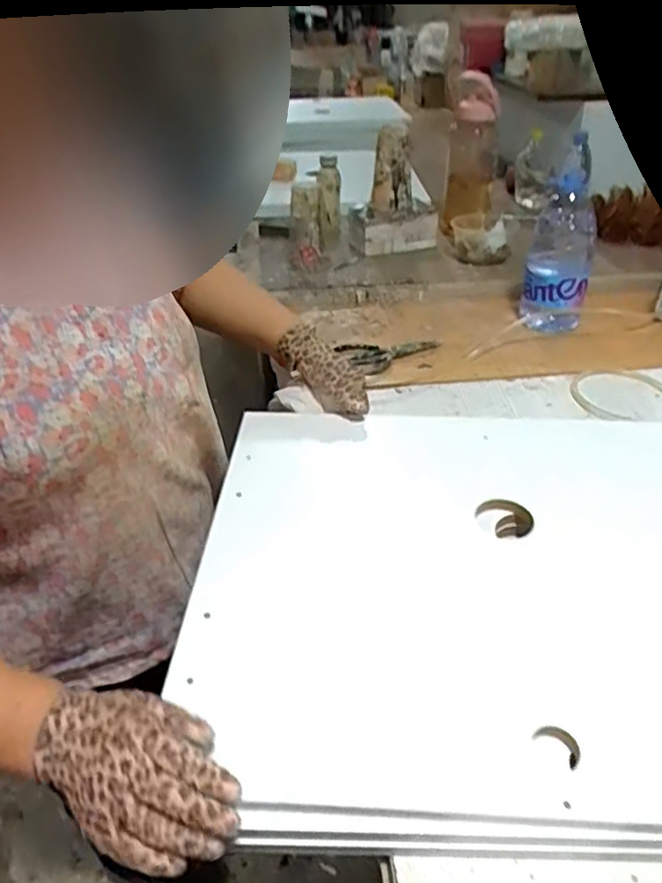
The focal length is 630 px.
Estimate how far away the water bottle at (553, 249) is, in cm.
105.8
